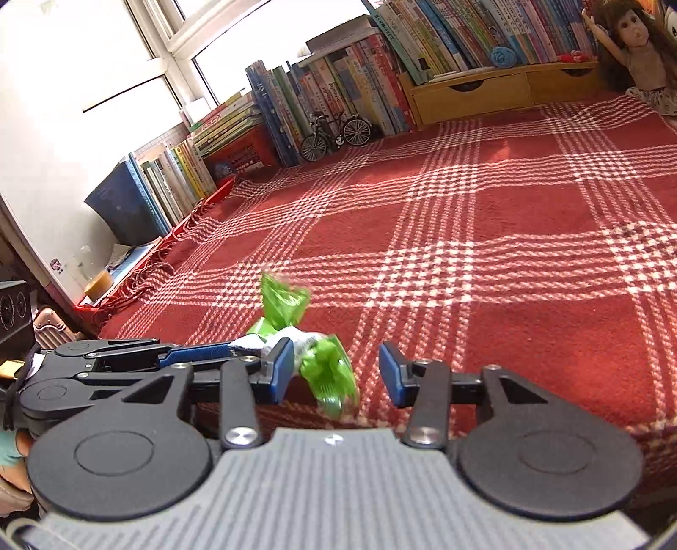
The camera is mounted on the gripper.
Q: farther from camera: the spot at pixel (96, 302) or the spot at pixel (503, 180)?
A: The spot at pixel (96, 302).
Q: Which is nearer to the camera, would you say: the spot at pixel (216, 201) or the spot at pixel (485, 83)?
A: The spot at pixel (485, 83).
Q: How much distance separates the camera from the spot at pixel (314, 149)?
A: Approximately 70.2 cm.
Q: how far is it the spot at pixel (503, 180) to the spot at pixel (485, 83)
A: Approximately 32.9 cm.
